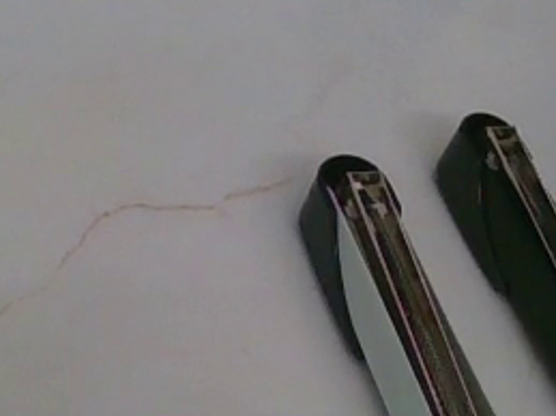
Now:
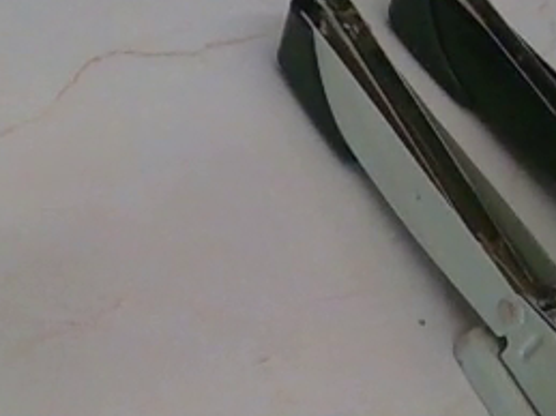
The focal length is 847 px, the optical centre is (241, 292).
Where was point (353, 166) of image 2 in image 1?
[361, 366]
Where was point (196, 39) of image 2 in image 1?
[216, 188]
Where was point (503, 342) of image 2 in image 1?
out of view
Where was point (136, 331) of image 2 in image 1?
out of view
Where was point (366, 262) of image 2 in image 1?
out of view
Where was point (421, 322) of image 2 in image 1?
out of view
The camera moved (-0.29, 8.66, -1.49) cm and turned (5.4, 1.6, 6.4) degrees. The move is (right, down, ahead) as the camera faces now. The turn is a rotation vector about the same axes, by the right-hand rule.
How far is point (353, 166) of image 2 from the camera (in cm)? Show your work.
In image 1: (361, 366)
Lens distortion: small
Corrected for the turn = (361, 366) rotated by (-5.4, -1.6, -6.4) degrees = (350, 434)
Shift in y = 434 − 166 = 268 px
Pixels from centre = 434 − 292 = 142 px
Depth = (focal length × move down − pixels from centre × move ahead) ÷ shift = (847 × 8.66 − 142 × (-1.49)) ÷ 268 = (7335.02 − (-211.58)) ÷ 268 = 7546.6 ÷ 268 = 28.2 cm
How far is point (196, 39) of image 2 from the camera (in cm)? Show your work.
In image 1: (216, 188)
Lens distortion: small
Corrected for the turn = (216, 188) rotated by (-5.4, -1.6, -6.4) degrees = (186, 273)
Shift in y = 273 − 39 = 234 px
Pixels from centre = 273 − 292 = -19 px
Depth = (focal length × move down − pixels from centre × move ahead) ÷ shift = (847 × 8.66 − (-19) × (-1.49)) ÷ 234 = (7335.02 − 28.31) ÷ 234 = 7306.71 ÷ 234 = 31.2 cm
